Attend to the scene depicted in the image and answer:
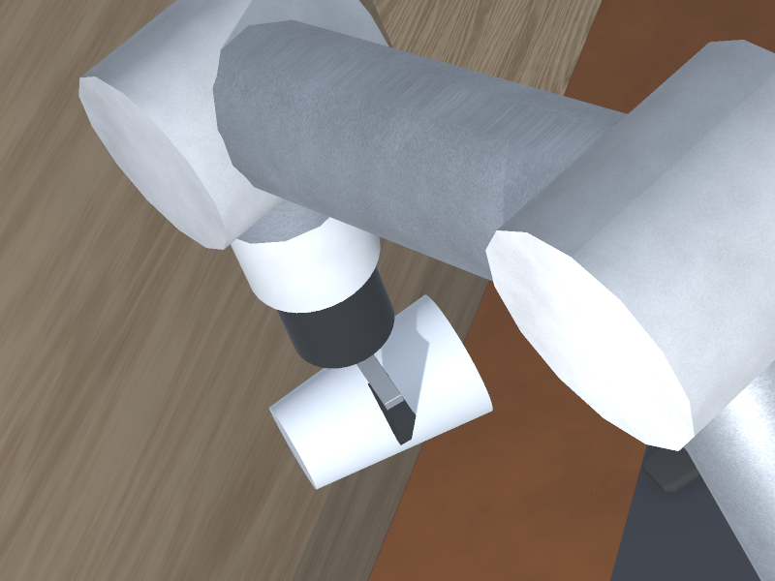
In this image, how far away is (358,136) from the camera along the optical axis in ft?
3.572

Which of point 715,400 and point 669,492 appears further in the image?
point 669,492

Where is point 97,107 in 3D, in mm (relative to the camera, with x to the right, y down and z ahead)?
(-144, -91, 1240)

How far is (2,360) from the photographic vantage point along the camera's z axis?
5.426ft

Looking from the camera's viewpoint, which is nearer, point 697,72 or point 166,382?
point 697,72

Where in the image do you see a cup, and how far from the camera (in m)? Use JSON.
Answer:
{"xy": [351, 414], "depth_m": 1.421}

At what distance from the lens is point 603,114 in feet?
3.289

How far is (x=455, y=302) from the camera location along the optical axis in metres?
2.269

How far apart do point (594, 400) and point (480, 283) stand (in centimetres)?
132.4

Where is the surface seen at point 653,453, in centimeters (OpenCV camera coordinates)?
(16.7, 10.2, 157.0)

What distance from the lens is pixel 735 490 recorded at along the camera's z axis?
995mm

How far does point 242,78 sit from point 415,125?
0.142 m

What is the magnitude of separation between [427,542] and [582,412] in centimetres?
13.5

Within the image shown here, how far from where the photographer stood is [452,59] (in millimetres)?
2934

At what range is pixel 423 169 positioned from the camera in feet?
3.439

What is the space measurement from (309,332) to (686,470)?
31.2 centimetres

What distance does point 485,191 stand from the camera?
1012 mm

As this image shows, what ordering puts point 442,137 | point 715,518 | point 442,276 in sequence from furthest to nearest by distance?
point 442,276 → point 715,518 → point 442,137
